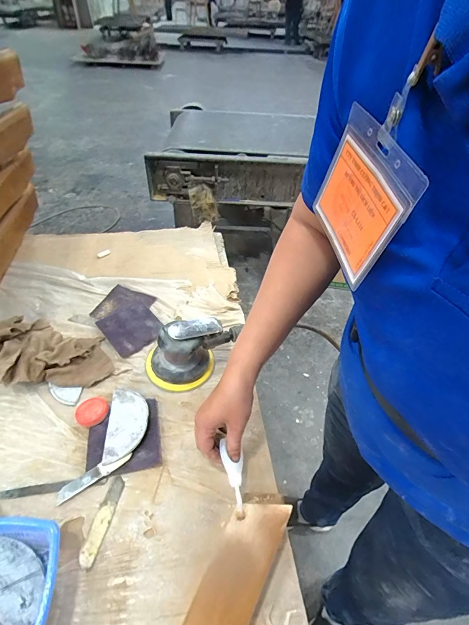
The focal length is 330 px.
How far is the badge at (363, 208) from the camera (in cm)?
23.0
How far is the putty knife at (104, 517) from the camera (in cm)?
41.7
